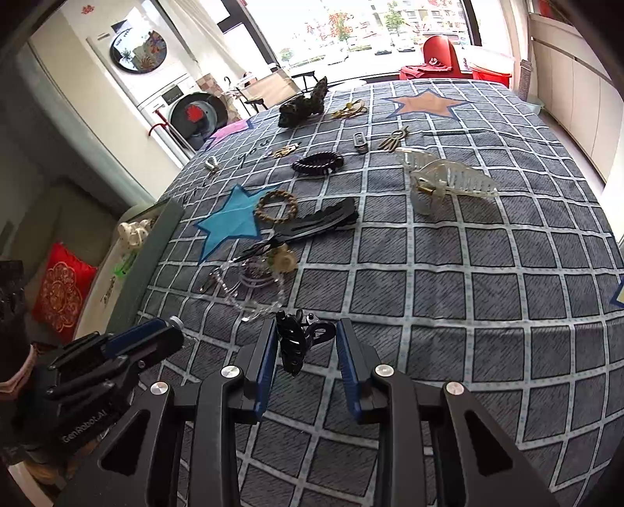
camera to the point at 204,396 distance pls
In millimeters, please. 64
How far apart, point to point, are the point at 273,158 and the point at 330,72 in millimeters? 1968
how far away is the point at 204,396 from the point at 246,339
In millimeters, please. 116
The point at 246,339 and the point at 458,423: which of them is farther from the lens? point at 246,339
